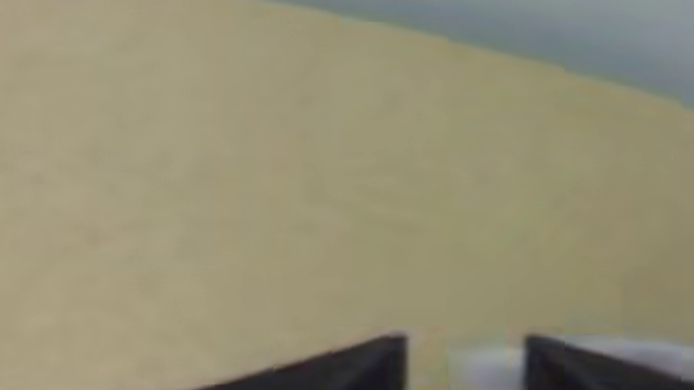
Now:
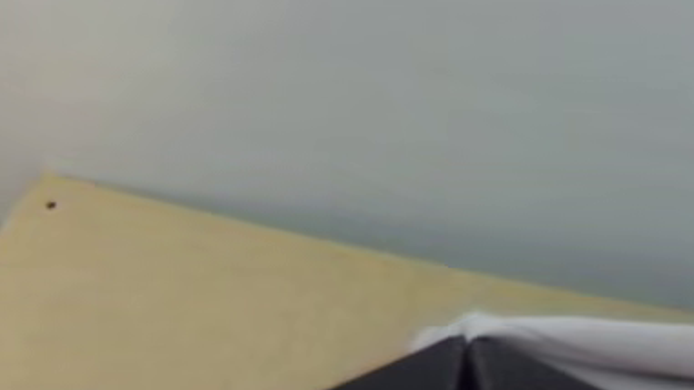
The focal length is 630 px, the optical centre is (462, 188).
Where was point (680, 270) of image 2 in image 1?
[521, 20]
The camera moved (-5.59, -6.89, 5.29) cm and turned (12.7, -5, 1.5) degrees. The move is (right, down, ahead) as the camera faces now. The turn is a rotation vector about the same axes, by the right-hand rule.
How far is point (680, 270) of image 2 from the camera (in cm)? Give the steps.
In image 1: (521, 20)
Lens distortion: too large to triangulate
Depth by eye ≈ 35.2 cm
